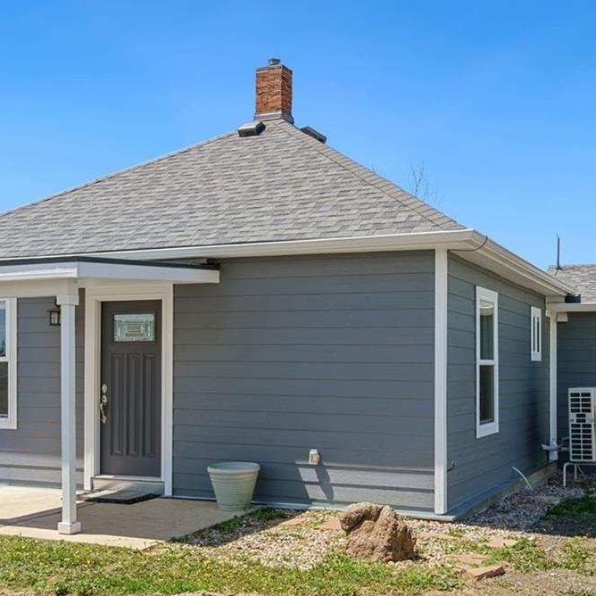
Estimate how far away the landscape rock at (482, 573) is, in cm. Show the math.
Opposite edges: (463, 574), (505, 569)
Physical size ≈ 30.9 cm
Apparent size = √((505 − 463)² + (574 − 569)²) = 42 px
Focal length ≈ 830 px
Distance from the camera = focal length × physical size ÷ apparent size = 830 × 30.9 ÷ 42 = 610.6 cm
